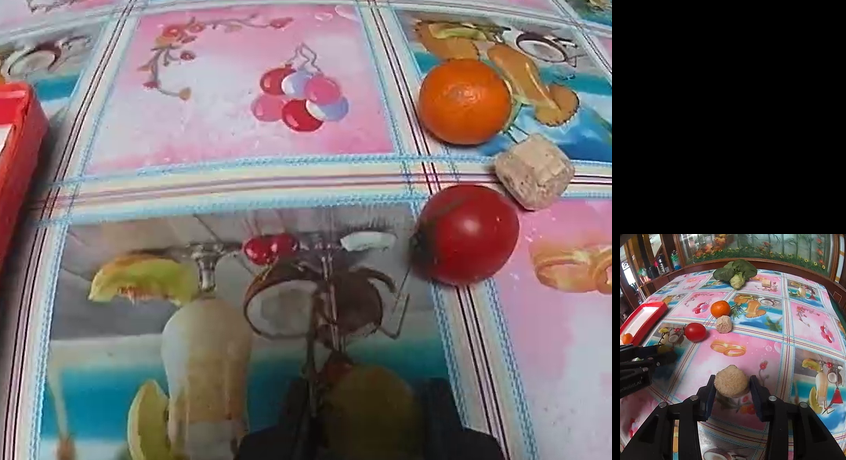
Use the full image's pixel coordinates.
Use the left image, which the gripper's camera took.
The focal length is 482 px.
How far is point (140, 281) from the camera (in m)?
0.14
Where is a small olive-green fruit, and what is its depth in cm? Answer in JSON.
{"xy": [370, 419], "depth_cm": 10.2}
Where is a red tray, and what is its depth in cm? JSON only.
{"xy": [7, 199], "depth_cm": 12.2}
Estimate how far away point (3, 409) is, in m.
0.11
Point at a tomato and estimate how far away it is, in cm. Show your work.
Pixel: (468, 234)
Edges: (448, 286), (484, 186)
Apparent size = √((484 - 448)² + (286 - 186)²) = 106 px
True size ≈ 3.1 cm
Depth = focal length × true size / apparent size = 482 × 3.1 / 106 = 14.1 cm
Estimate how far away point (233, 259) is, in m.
0.15
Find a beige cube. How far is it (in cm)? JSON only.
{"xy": [533, 172], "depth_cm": 15.8}
